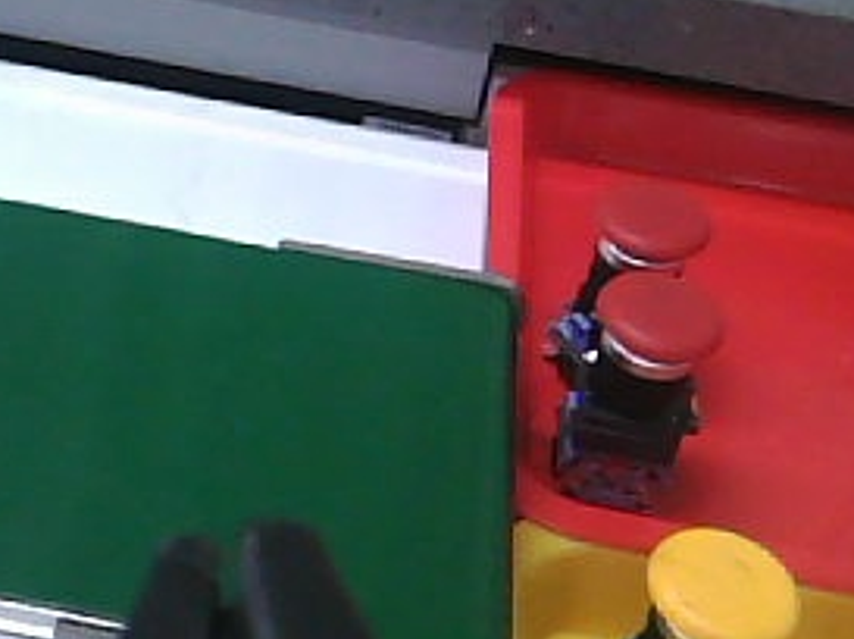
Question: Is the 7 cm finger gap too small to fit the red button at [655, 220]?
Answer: no

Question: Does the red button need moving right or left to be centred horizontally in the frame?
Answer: left

